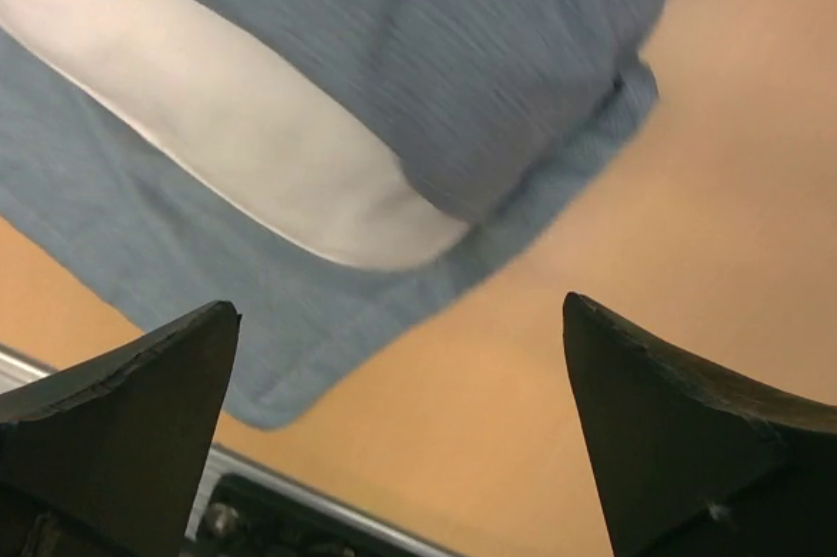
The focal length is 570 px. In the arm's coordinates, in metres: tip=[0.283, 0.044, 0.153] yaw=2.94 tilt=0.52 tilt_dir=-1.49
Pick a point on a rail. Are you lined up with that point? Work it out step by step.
Rail: at (354, 514)
Going straight down, the gripper lands at: (449, 178)
Offset right in the image ≈ -0.062 m
Offset up in the image ≈ -0.236 m
Image right, in the arm's axes = (cos(yaw), sin(yaw)) = (cos(2.94), sin(2.94)) = (-0.980, 0.200)
Image up, in the arm's axes = (-sin(yaw), cos(yaw)) = (-0.200, -0.980)
Move = offset right × image right + offset up × image up = -0.062 × (-0.980, 0.200) + (-0.236) × (-0.200, -0.980) = (0.108, 0.219) m
New position = tip + move = (0.283, 0.044) + (0.108, 0.219) = (0.391, 0.263) m
Length of the move = √(0.108² + 0.219²) = 0.244 m
Lined up (within 0.02 m)? 0.244 ≥ 0.02, so no
